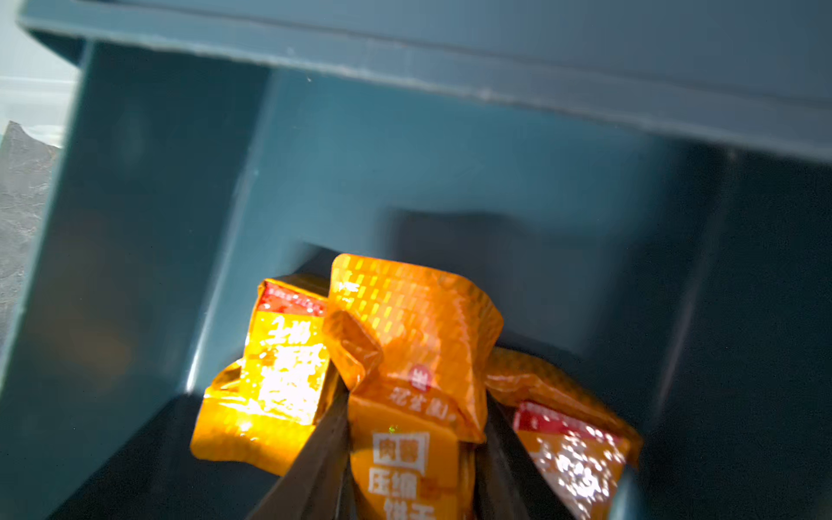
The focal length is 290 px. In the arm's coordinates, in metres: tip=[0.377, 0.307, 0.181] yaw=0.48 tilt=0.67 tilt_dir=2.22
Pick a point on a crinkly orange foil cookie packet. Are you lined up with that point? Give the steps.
Crinkly orange foil cookie packet: at (405, 341)
Going straight down, the gripper lands at: (411, 417)
Offset right in the picture ≈ 0.001 m
Offset up in the picture ≈ 0.024 m
Picture right, in the arm's axes = (cos(yaw), sin(yaw)) = (cos(0.48), sin(0.48)) = (0.887, 0.462)
Picture up, in the arm's axes = (-sin(yaw), cos(yaw)) = (-0.462, 0.887)
Move = offset right × picture right + offset up × picture up = 0.001 × (0.887, 0.462) + 0.024 × (-0.462, 0.887) = (-0.010, 0.022) m
Target = tip + move = (0.377, 0.307) + (-0.010, 0.022) = (0.367, 0.329) m
Length of the move = √((-0.010)² + 0.022²) = 0.024 m
Lined up (within 0.02 m)? 0.024 ≥ 0.02, so no
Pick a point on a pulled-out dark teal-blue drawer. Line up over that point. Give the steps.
Pulled-out dark teal-blue drawer: at (134, 224)
Going straight down, the gripper lands at: (411, 417)
Offset right in the picture ≈ -0.090 m
Offset up in the picture ≈ 0.057 m
Picture right, in the arm's axes = (cos(yaw), sin(yaw)) = (cos(0.48), sin(0.48)) = (0.887, 0.462)
Picture up, in the arm's axes = (-sin(yaw), cos(yaw)) = (-0.462, 0.887)
Move = offset right × picture right + offset up × picture up = -0.090 × (0.887, 0.462) + 0.057 × (-0.462, 0.887) = (-0.106, 0.009) m
Target = tip + move = (0.377, 0.307) + (-0.106, 0.009) = (0.271, 0.316) m
Length of the move = √((-0.106)² + 0.009²) = 0.106 m
Lined up before the move (within 0.02 m)? 0.106 ≥ 0.02, so no
